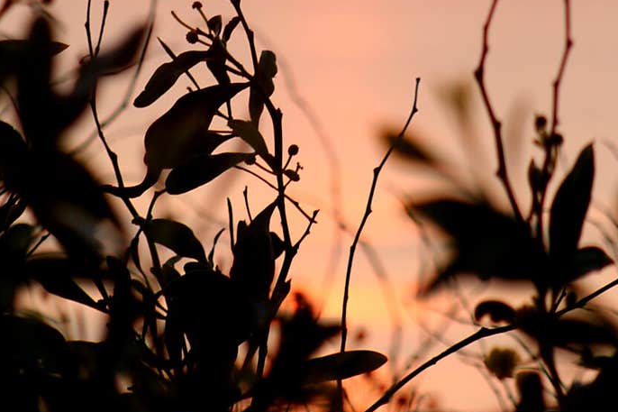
**Question:** Looking at this photo, what's the depth of the silhouetted leaf seen at 570,212?
**Answer:** 78.2 cm

**Question:** Length of the narrow pointed leaf seen at 186,128 (longest side)?
**Answer:** 5.4 cm

**Question:** Longest side of the silhouetted leaf seen at 570,212 — how long?
**Answer:** 6.1 cm

